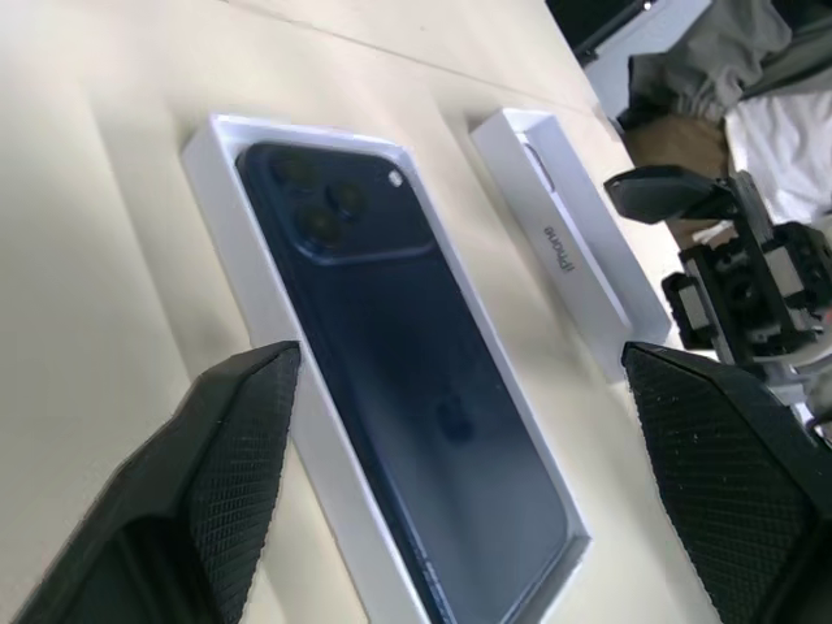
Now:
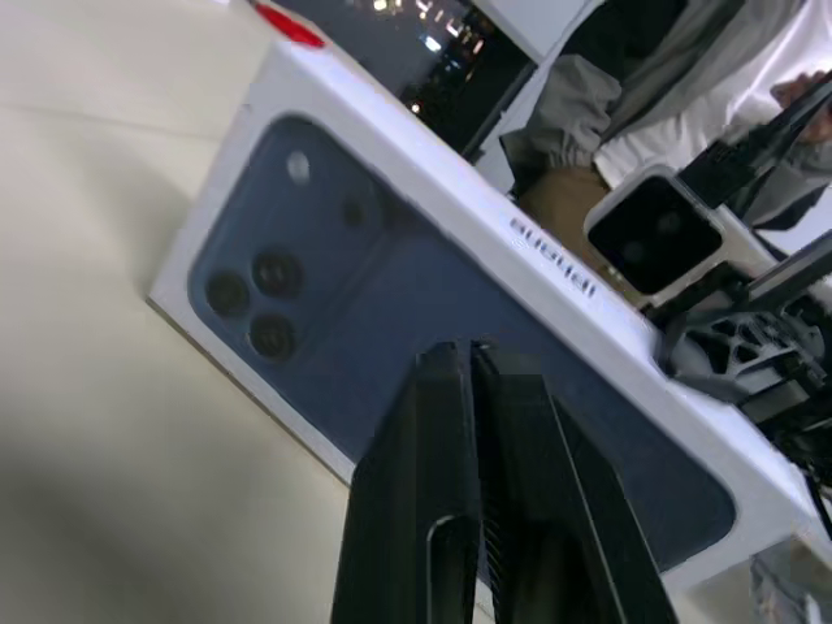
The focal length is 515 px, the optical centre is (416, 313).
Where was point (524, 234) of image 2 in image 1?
moved
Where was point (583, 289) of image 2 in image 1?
moved
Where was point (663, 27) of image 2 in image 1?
out of view
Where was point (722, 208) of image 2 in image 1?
out of view
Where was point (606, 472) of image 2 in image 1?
on the gripper
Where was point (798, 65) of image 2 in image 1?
out of view
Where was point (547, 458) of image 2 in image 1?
on the gripper
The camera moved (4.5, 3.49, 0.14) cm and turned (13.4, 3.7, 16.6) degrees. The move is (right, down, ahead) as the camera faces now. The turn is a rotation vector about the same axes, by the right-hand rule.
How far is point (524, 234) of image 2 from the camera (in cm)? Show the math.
Same point in image 1: it moved, so can't triangulate
Depth by eye ≈ 14.9 cm
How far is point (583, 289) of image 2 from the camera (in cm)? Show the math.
Same point in image 1: it moved, so can't triangulate
Depth by eye ≈ 14.8 cm
